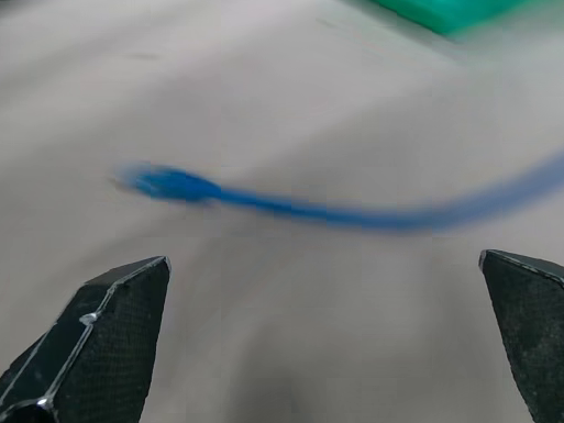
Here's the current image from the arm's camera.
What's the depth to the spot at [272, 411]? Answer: In camera coordinates, the spot at [272, 411] has a depth of 0.106 m.
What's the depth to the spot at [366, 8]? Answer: In camera coordinates, the spot at [366, 8] has a depth of 0.248 m.
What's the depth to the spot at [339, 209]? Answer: In camera coordinates, the spot at [339, 209] has a depth of 0.150 m.
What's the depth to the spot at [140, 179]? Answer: In camera coordinates, the spot at [140, 179] has a depth of 0.166 m.
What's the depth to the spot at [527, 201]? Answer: In camera coordinates, the spot at [527, 201] has a depth of 0.144 m.
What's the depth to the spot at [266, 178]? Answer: In camera coordinates, the spot at [266, 178] has a depth of 0.162 m.
